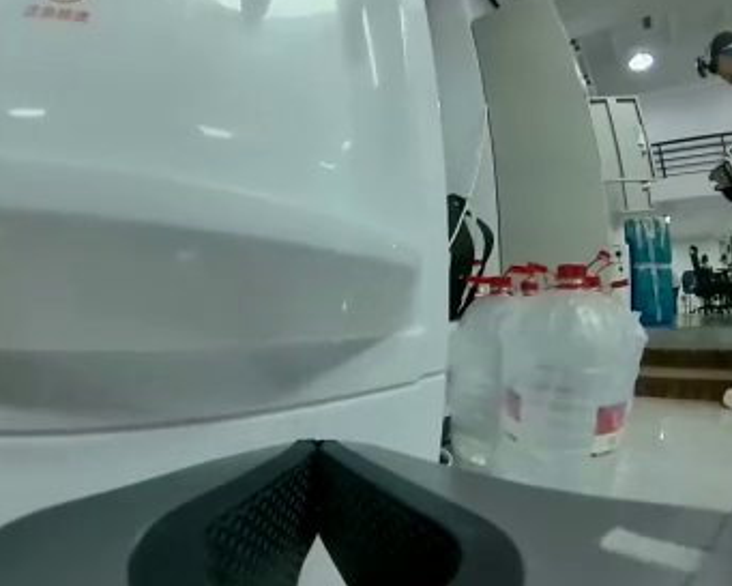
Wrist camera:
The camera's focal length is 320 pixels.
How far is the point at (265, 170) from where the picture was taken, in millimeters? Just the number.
128

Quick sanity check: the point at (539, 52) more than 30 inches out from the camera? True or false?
true

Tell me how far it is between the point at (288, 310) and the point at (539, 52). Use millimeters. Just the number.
1670

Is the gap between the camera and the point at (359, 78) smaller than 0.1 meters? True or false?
false

